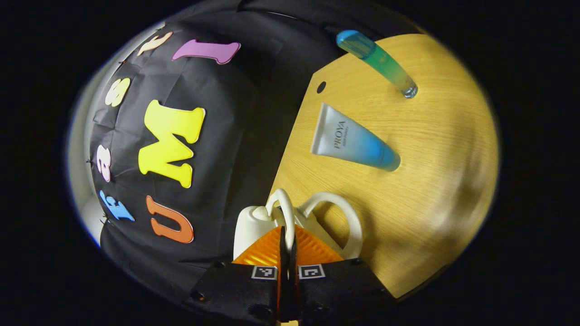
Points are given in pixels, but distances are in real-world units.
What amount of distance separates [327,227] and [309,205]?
74 mm

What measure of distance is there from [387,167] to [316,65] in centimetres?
66.0

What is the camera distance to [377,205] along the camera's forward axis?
0.157 meters

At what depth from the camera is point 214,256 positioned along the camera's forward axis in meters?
0.537

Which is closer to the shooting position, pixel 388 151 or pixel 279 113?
pixel 388 151

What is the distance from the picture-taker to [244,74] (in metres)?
0.471

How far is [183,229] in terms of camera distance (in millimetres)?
450

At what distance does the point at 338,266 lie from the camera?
0.194ft

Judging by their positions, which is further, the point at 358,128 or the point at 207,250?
the point at 207,250

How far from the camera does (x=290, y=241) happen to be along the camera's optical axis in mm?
100

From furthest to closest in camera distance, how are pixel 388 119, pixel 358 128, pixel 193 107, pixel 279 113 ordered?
pixel 279 113 > pixel 193 107 > pixel 388 119 > pixel 358 128

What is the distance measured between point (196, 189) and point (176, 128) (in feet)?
0.909

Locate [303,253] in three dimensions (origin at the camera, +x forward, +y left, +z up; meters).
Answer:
(0.084, -0.010, -0.072)

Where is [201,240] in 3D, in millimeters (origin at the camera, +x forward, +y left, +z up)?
(495, 419, -413)

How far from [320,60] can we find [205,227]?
1.029 metres

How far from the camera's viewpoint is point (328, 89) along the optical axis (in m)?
0.363

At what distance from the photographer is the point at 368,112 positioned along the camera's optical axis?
20.7 cm

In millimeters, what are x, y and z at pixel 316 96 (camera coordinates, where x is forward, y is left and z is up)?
(435, -92, 265)

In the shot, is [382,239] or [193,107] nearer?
[382,239]

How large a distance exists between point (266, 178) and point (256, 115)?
304mm

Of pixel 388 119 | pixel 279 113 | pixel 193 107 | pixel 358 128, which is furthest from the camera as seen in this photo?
pixel 279 113

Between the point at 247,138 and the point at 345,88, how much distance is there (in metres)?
0.409

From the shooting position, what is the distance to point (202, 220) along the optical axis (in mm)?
484
